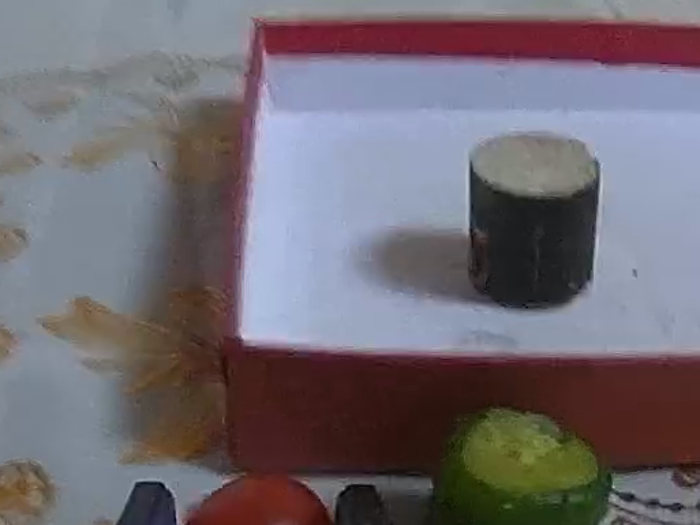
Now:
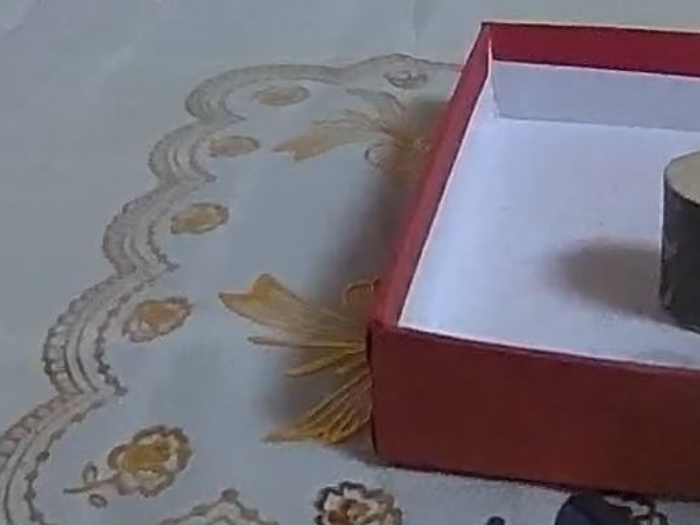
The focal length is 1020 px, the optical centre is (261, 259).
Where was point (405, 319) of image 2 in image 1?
[246, 330]
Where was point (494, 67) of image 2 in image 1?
[270, 64]
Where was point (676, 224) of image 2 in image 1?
[485, 211]
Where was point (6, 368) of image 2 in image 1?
out of view
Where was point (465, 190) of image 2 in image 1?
[260, 189]
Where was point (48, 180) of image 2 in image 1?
out of view
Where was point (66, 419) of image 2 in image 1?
out of view
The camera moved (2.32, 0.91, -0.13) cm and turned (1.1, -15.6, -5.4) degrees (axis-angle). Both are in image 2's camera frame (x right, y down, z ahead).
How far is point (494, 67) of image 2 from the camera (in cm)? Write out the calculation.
Match in image 1: (270, 64)
Lens distortion: too large to triangulate
Estimated depth ≈ 33.8 cm
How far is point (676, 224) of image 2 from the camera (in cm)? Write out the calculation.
Match in image 1: (485, 211)
Lens distortion: too large to triangulate
Estimated depth ≈ 22.3 cm
